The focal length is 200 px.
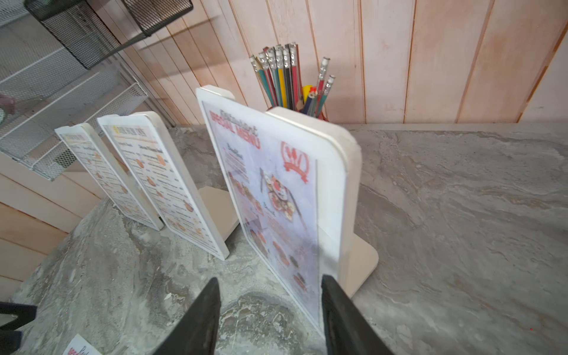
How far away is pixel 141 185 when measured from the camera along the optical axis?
33.7 centimetres

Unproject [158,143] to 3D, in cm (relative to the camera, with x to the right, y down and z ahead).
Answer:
(-11.9, -3.1, 20.8)

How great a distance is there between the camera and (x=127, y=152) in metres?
0.284

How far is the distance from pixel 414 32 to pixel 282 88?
0.200 m

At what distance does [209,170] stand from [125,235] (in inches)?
9.34

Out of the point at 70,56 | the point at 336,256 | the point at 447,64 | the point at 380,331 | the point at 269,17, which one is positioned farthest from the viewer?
the point at 70,56

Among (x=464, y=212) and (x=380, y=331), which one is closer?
(x=380, y=331)

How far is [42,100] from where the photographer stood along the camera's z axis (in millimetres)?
506

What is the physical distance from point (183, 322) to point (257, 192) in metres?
0.110

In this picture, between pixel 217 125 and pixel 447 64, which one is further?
pixel 447 64

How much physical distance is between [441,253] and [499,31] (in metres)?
0.253

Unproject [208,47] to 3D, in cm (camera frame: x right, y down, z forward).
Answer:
(-14.8, -27.7, 45.9)

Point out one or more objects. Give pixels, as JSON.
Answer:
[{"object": "pencil cup", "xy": [323, 117]}]

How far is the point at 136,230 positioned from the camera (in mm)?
458

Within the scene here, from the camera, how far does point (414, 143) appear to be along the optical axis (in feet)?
1.007

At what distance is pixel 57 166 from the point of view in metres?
0.490

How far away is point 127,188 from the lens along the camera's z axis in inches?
13.97

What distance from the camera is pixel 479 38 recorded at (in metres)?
0.246
